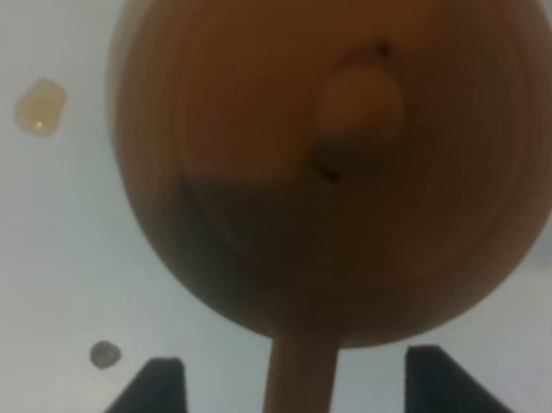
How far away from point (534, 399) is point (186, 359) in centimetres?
10.5

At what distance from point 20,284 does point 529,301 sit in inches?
5.80

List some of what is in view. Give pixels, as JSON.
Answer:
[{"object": "teapot", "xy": [339, 146]}]

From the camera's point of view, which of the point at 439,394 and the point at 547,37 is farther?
the point at 547,37

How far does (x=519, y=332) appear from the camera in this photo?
7.79 inches

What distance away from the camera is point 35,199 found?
189 millimetres

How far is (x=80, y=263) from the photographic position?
193 millimetres

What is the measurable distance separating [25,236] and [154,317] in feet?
0.142

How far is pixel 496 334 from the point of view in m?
0.198

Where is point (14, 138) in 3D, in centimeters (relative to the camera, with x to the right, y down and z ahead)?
(-7.2, -1.9, 18.5)

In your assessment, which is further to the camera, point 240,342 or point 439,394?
point 240,342

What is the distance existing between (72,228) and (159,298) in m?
0.032

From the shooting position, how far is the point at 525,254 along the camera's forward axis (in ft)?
0.625

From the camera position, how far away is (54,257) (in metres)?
0.192

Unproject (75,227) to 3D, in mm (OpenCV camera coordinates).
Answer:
(-57, 6, 190)

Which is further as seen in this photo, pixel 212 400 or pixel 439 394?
pixel 212 400

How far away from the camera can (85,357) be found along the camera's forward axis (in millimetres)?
199

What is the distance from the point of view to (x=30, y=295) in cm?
19.4
